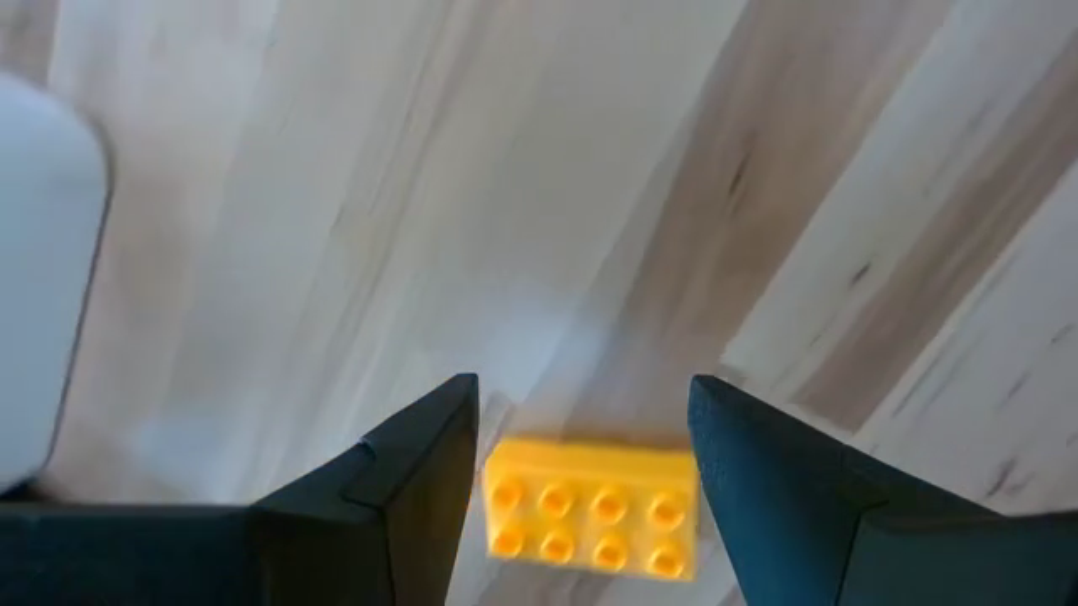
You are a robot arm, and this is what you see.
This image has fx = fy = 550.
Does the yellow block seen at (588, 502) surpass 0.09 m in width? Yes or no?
no
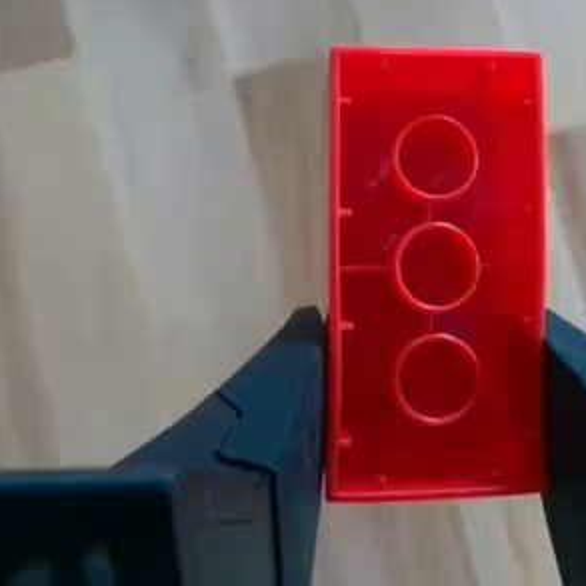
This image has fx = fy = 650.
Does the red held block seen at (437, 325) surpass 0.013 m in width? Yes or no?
yes
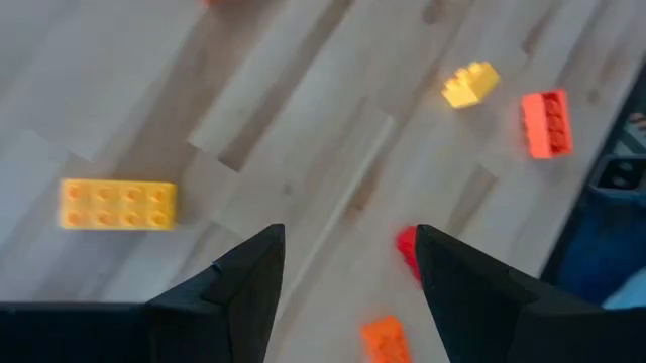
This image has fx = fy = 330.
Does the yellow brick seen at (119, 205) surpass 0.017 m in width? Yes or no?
yes
